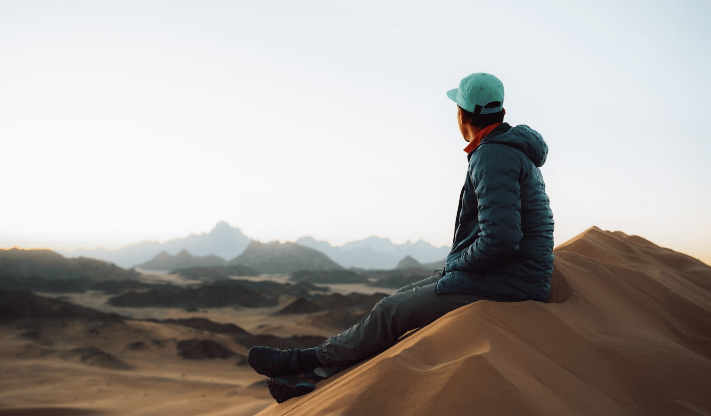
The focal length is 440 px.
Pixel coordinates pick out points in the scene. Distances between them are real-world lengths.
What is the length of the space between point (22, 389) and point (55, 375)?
3.58 ft

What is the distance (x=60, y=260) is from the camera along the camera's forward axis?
103 feet

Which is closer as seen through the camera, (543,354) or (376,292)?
(543,354)

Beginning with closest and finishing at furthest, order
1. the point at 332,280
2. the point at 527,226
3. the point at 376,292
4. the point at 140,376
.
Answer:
the point at 527,226 < the point at 140,376 < the point at 376,292 < the point at 332,280

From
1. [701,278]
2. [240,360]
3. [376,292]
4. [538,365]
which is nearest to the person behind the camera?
[538,365]

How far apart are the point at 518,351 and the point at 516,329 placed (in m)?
0.21

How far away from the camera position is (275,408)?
2.70 metres

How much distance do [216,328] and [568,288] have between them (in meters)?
13.9

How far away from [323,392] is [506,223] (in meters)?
1.24

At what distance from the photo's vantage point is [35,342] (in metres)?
11.2

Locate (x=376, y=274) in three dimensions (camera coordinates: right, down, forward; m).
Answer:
(2.28, 7.22, 47.44)

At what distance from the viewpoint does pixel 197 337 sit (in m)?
12.5

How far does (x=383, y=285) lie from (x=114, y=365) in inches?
1092

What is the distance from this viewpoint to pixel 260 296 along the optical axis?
24.0 m

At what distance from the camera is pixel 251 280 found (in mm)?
36906

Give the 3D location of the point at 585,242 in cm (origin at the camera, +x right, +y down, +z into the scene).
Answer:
(235, 36, 446)

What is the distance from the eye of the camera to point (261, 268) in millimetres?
49500

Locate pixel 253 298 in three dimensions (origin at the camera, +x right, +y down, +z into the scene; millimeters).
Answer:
(-5526, 4856, 23516)

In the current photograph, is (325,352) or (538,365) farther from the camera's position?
(325,352)

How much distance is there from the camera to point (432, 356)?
197 centimetres

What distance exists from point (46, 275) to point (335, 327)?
24.7 meters

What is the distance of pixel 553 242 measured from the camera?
2.46 m
